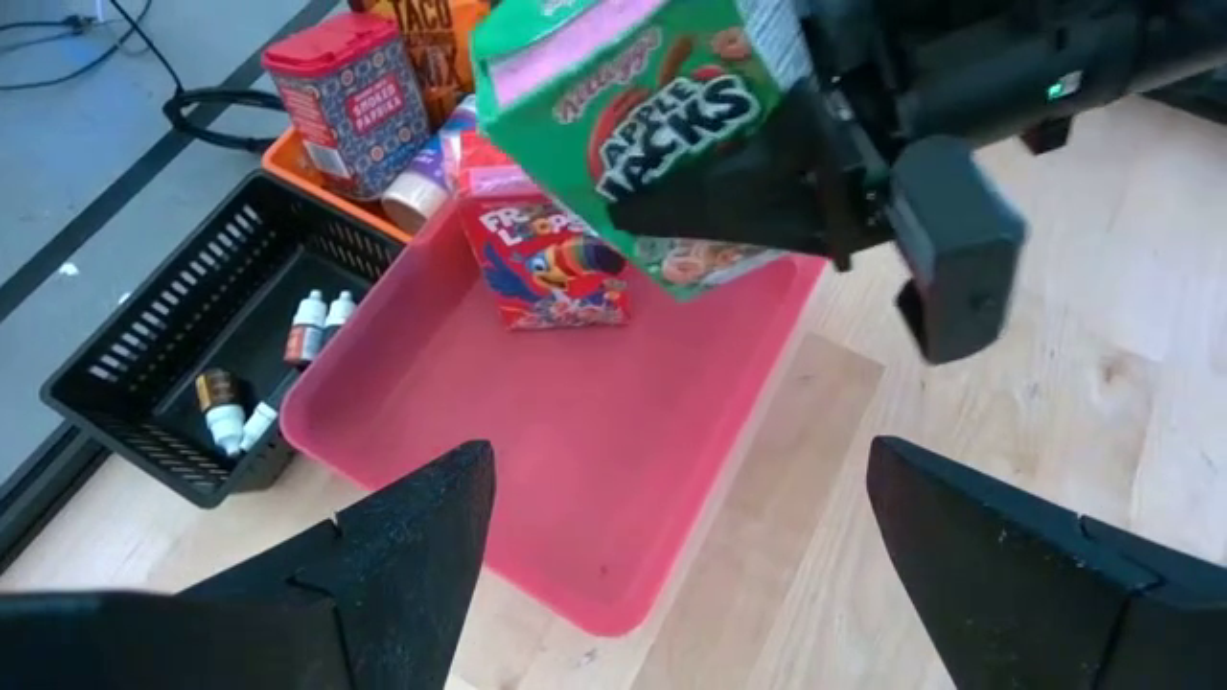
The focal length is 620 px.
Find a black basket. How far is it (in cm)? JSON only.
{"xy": [278, 246], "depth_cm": 36.7}
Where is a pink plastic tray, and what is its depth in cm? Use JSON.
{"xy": [610, 405], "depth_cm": 34.4}
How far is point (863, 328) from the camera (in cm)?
36.3
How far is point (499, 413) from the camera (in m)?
0.343
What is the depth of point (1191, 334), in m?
0.360
